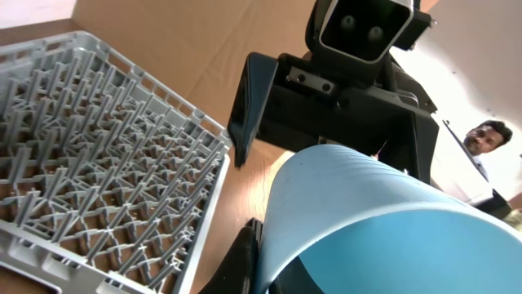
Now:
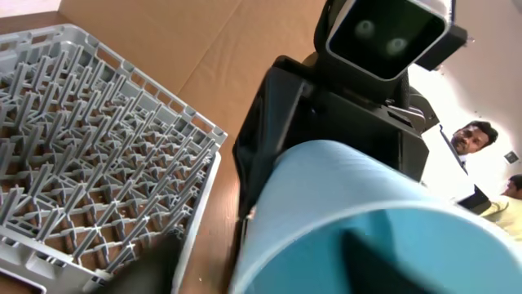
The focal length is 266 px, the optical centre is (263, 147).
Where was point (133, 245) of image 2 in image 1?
[144, 247]
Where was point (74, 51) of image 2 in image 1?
[86, 57]
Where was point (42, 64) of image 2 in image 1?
[55, 71]
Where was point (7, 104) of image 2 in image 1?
[23, 109]
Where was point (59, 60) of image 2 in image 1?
[72, 66]
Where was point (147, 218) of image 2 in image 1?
[158, 220]
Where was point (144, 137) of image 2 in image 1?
[154, 140]
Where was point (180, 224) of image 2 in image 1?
[190, 227]
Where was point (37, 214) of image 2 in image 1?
[52, 216]
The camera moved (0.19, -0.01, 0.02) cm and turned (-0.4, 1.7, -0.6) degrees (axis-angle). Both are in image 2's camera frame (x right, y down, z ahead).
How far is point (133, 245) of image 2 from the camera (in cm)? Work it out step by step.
In image 1: (144, 247)
Lens distortion: small
With the camera's turn undone = (144, 247) rotated by (0.4, -1.7, 0.6) degrees = (134, 245)
Parallax in x = 134 - 133 = 1 px, too small to triangulate
Depth by eye ≈ 44.8 cm
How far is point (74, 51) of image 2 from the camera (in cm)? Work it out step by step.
In image 1: (86, 57)
Lens distortion: small
With the camera's turn undone = (86, 57) rotated by (0.4, -1.7, 0.6) degrees = (75, 51)
Parallax in x = 75 - 74 = 1 px, too small to triangulate
Depth by eye ≈ 62.6 cm
